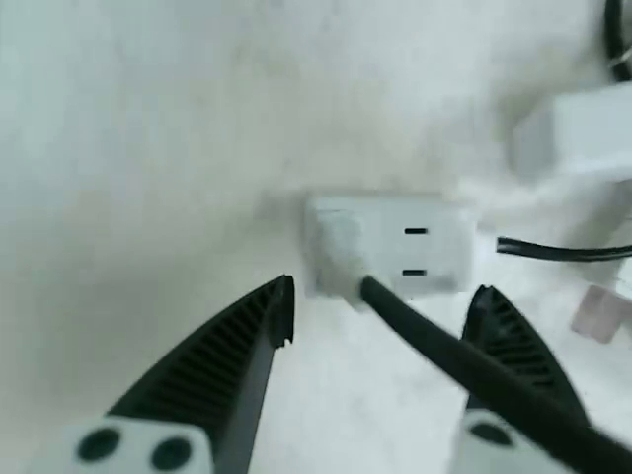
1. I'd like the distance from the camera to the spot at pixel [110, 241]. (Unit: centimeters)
14.6 cm, roughly.
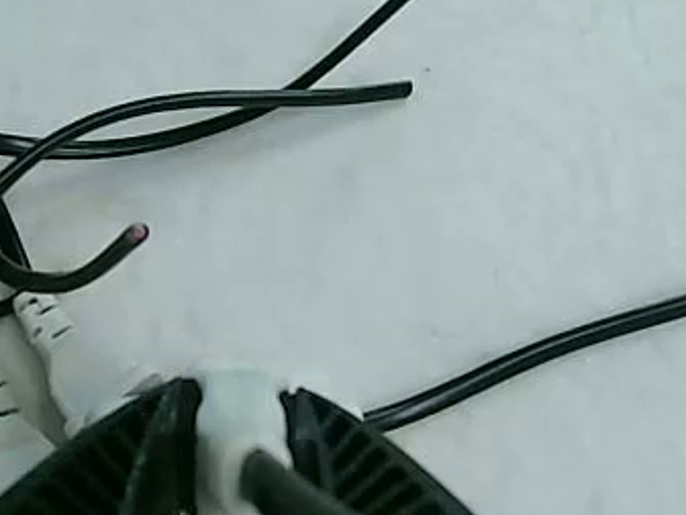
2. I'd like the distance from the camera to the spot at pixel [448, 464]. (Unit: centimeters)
20.3 cm, roughly.
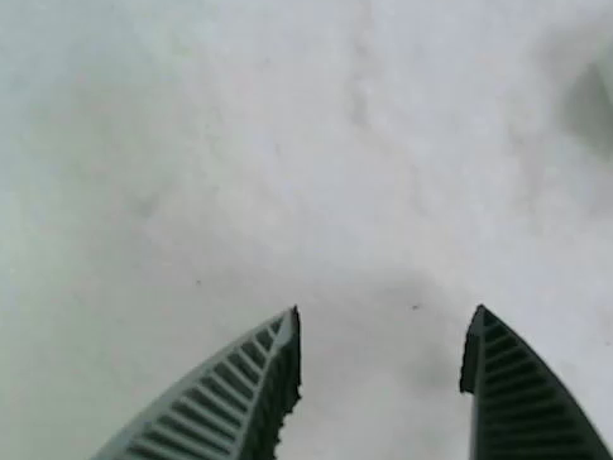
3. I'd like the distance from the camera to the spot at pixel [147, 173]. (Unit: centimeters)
16.7 cm, roughly.
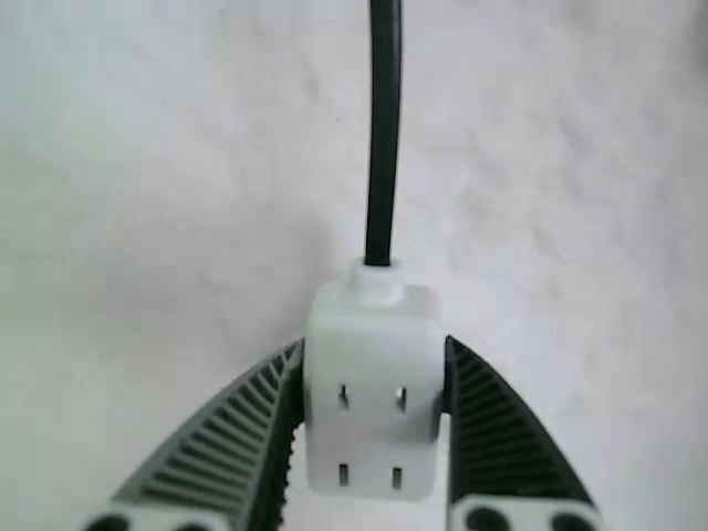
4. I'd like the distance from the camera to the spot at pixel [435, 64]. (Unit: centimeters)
12.2 cm, roughly.
